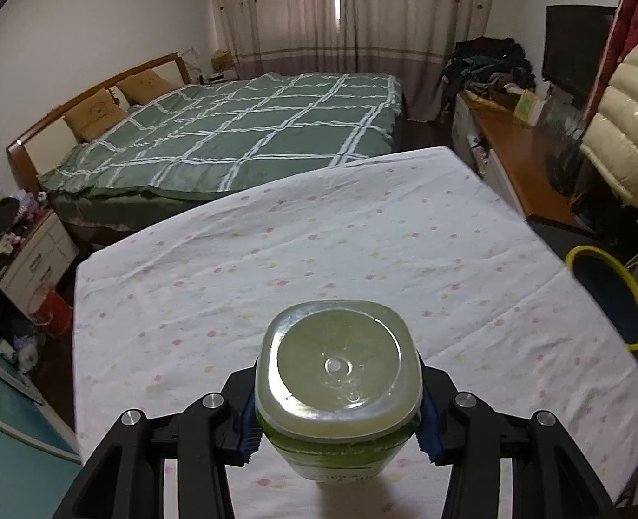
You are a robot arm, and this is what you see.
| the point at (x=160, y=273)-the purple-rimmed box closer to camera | Purple-rimmed box not visible. |
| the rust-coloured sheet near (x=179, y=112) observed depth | Not in frame. |
| spotted tabletop position in the image | (x=338, y=249) |
